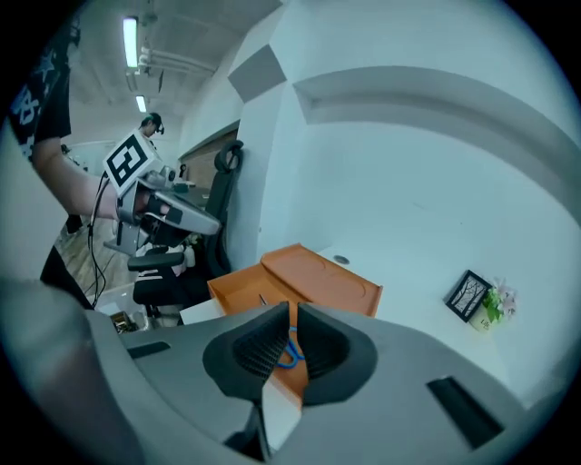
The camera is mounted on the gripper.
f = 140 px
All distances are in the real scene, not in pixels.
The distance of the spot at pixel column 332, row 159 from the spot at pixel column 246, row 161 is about 526 mm.
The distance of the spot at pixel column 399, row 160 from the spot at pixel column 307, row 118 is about 576 mm.
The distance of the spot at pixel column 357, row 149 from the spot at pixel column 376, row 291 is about 630 mm.
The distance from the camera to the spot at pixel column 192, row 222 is 172 mm.
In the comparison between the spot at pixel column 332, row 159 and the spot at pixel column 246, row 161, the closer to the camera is the spot at pixel column 332, row 159.
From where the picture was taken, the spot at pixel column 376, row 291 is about 295 mm away.
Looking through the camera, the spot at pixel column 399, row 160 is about 462 mm away.
